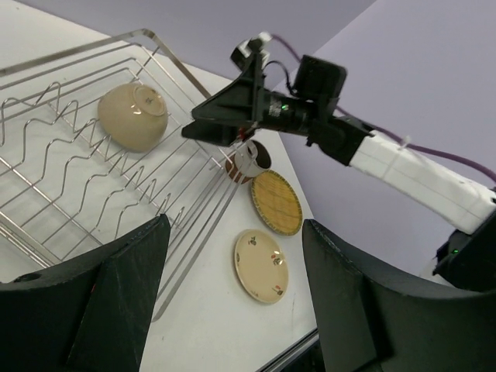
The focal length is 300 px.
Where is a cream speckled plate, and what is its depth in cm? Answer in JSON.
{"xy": [260, 263], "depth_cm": 63.5}
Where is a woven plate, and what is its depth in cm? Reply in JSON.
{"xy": [276, 201], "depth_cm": 77.0}
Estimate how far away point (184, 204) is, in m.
0.564
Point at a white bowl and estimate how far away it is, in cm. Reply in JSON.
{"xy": [133, 115], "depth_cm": 47.3}
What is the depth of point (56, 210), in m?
0.404
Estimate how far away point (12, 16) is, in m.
0.486
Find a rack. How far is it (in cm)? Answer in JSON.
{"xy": [76, 191], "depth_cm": 43.3}
